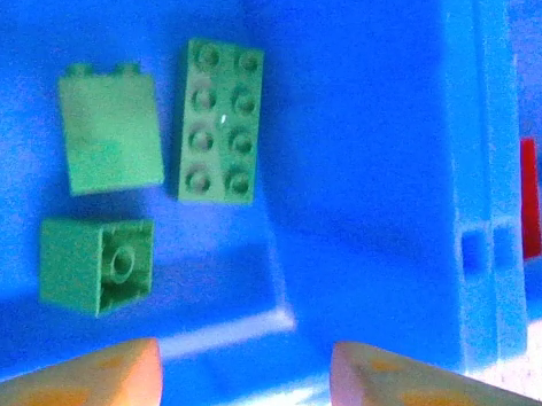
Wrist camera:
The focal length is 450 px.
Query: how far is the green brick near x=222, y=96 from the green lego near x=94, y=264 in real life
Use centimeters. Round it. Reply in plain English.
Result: distance from the green lego near x=94, y=264 to the green brick near x=222, y=96 is roughly 8 centimetres
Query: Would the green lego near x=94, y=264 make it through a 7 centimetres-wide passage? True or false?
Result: true
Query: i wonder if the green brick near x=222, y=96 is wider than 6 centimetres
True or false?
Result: false
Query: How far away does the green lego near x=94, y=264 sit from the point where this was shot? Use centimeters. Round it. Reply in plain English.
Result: Along the camera's viewing axis, the green lego near x=94, y=264 is 15 centimetres out.
